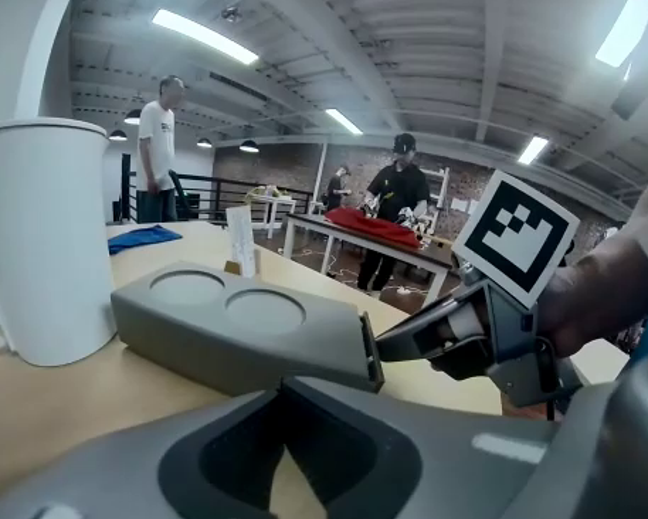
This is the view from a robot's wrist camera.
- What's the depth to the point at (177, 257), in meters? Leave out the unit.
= 0.399
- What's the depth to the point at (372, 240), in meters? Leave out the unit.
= 1.323
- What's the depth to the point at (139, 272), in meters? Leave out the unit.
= 0.293
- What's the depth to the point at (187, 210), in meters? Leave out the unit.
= 1.324
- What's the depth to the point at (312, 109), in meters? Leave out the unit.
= 4.180
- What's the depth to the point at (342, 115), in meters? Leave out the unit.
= 3.344
